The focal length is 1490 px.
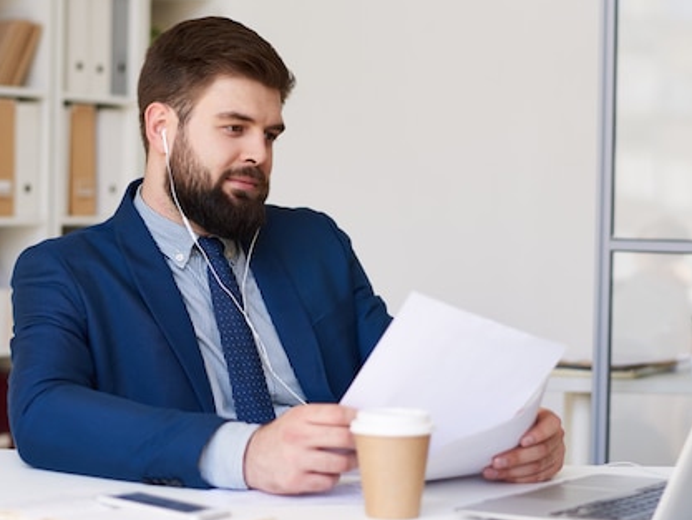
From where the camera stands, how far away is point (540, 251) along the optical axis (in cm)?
455

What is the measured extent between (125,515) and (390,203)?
11.2 ft

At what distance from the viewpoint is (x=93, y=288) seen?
78.4 inches

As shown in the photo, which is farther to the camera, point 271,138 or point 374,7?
point 374,7

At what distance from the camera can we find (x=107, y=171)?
496 cm

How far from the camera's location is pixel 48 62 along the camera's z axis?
4.69 metres

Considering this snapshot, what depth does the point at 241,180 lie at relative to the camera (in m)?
2.17

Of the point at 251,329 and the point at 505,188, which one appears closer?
the point at 251,329

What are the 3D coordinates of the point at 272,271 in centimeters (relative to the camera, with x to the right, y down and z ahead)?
(-11, 2, 226)

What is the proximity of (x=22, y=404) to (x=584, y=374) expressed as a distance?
2.05 m

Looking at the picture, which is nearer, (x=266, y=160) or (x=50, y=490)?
(x=50, y=490)

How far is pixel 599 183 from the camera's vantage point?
11.5ft

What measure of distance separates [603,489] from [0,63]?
3.31 metres

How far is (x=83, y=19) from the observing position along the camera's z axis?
4827mm

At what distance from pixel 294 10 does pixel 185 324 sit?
310 centimetres

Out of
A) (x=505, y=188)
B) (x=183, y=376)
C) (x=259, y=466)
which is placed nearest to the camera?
(x=259, y=466)

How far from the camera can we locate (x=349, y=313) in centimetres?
233

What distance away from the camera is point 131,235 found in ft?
6.90

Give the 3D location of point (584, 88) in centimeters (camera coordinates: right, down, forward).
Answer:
(72, -52, 450)

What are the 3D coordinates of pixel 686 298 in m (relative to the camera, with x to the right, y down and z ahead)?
(0.81, 0.09, 3.54)

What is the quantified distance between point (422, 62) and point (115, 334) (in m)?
2.91

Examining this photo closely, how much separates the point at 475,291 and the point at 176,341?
8.94 ft

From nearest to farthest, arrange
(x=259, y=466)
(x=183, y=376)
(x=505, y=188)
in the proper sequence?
(x=259, y=466) → (x=183, y=376) → (x=505, y=188)
